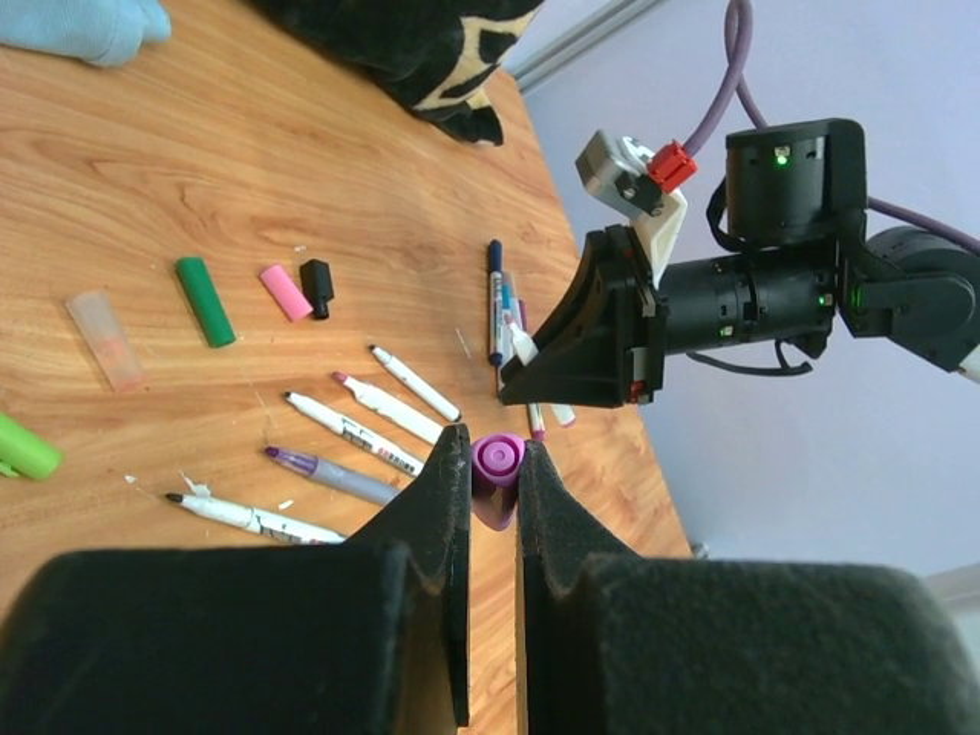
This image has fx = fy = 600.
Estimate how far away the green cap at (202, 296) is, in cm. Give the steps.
True size ≈ 4.2 cm
Edges: (186, 258), (223, 345)
Size in the image = √((223 - 186)² + (345 - 258)²) = 95 px
Depth = focal length · true size / size in the image = 600 · 4.2 / 95 = 26.5 cm
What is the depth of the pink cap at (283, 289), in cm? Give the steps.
True size ≈ 3.0 cm
Edges: (267, 268), (303, 315)
Size in the image = √((303 - 267)² + (315 - 268)²) = 59 px
Depth = focal length · true size / size in the image = 600 · 3.0 / 59 = 30.5 cm
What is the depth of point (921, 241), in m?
0.327
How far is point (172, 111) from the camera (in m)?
0.302
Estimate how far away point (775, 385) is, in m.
0.768
